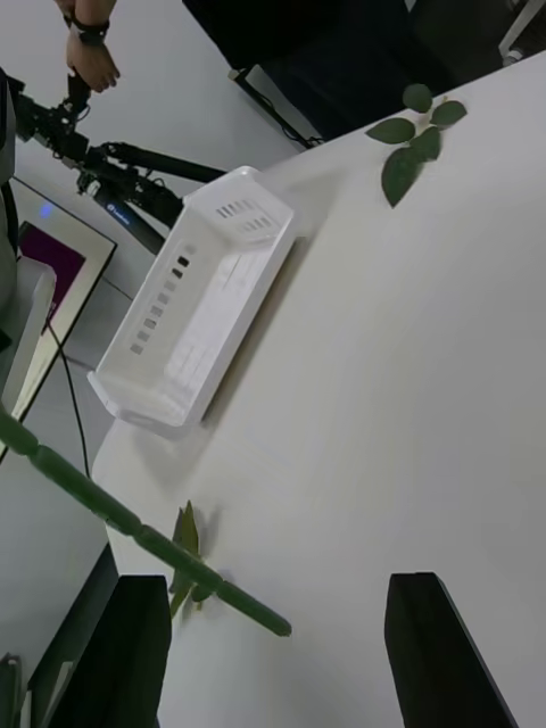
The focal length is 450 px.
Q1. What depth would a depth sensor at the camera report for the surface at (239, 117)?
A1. 223.2 cm

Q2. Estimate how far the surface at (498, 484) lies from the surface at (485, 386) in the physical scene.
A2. 6.9 cm

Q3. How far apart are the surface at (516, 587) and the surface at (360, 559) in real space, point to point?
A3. 10.9 cm

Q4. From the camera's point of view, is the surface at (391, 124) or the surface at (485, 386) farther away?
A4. the surface at (391, 124)

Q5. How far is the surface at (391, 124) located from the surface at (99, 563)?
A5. 256.2 cm

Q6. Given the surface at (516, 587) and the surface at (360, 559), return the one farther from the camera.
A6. the surface at (360, 559)

